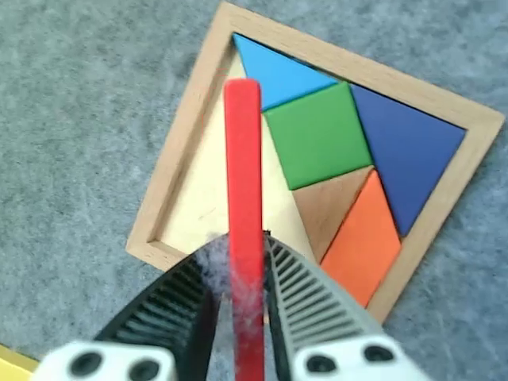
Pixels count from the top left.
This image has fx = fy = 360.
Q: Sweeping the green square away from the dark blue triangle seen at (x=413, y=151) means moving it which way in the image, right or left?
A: left
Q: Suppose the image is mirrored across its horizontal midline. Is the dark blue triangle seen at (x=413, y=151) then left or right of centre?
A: right
